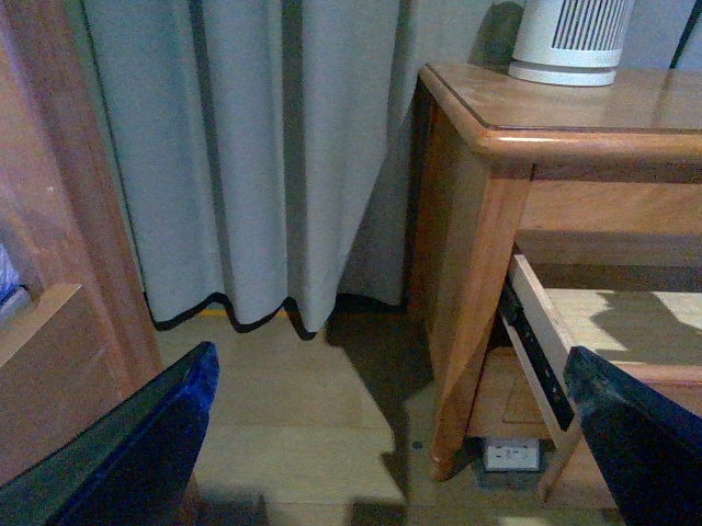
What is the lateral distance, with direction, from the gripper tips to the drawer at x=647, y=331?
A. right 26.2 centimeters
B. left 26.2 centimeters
A.
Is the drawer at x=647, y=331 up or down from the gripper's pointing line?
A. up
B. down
B.
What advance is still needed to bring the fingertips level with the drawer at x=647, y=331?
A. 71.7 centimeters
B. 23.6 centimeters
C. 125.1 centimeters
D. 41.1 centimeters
B.
